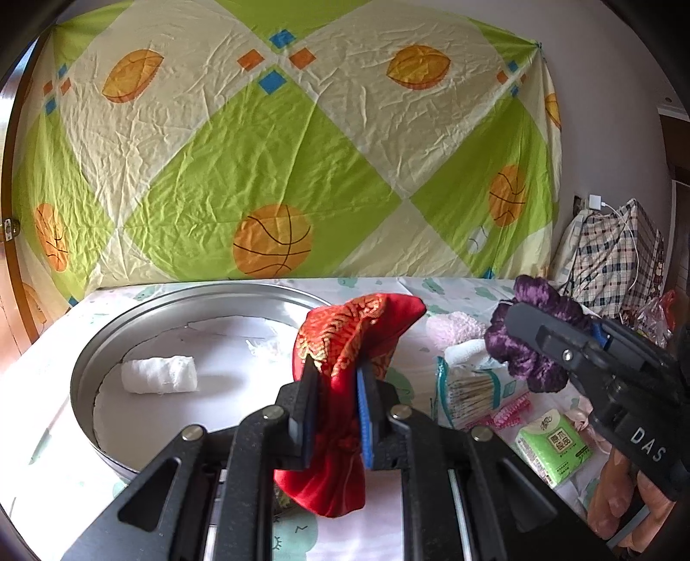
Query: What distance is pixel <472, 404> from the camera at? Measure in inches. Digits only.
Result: 7.3
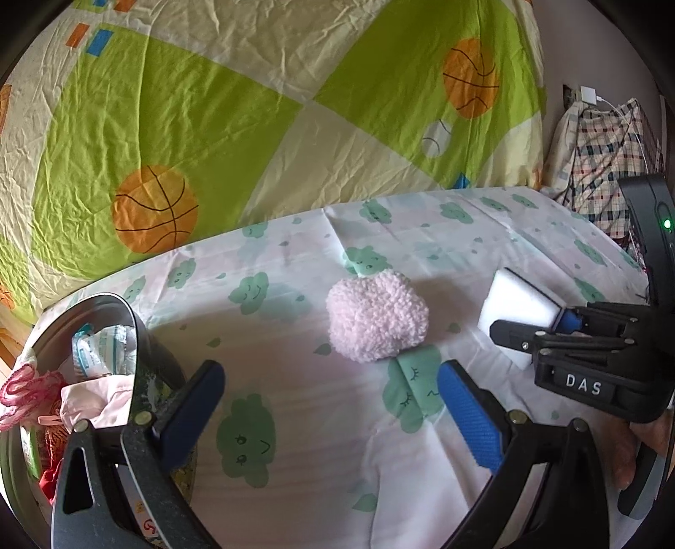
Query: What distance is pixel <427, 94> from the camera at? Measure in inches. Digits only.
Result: 11.8
